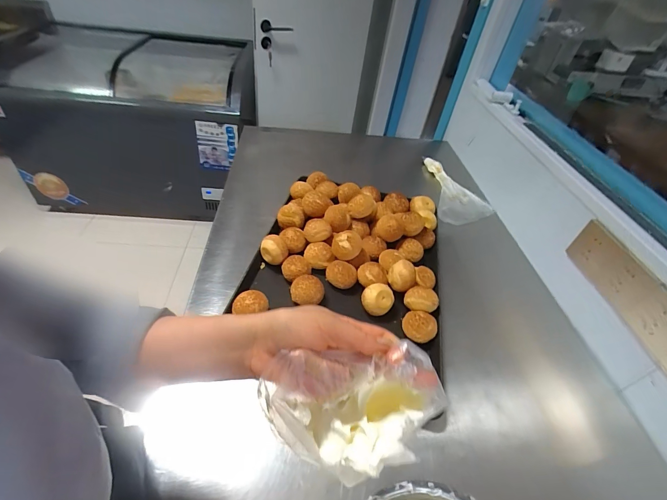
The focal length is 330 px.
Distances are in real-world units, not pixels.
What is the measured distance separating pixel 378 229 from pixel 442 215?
0.753 feet

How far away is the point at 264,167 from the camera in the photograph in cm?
106.9

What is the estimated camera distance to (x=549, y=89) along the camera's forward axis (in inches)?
63.83

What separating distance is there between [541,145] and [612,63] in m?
1.051

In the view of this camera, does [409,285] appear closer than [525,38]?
Yes

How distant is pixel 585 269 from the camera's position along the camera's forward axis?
0.681 m

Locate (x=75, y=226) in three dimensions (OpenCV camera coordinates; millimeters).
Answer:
(-1311, -117, 1594)

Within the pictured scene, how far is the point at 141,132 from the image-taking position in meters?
1.343

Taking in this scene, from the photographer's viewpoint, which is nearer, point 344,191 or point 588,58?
point 344,191

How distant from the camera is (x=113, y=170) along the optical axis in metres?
1.500

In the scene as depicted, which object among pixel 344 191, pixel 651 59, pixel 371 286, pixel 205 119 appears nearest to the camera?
pixel 371 286

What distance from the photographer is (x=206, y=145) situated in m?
1.432

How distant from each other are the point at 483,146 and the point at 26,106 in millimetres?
1753

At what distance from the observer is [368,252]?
76.9 cm

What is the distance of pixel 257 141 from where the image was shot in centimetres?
119.3

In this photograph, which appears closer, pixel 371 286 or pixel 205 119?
pixel 371 286

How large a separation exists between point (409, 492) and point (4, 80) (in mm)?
1885

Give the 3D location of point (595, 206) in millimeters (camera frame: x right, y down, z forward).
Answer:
(615, -103, 844)

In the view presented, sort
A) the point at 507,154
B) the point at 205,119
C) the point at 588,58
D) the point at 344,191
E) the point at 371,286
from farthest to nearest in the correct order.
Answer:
the point at 588,58, the point at 205,119, the point at 507,154, the point at 344,191, the point at 371,286

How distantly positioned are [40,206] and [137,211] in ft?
1.473

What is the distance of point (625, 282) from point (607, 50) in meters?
1.386

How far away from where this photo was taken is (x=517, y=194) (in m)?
0.988

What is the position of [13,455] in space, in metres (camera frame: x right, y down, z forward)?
(-0.167, 0.107, 0.161)
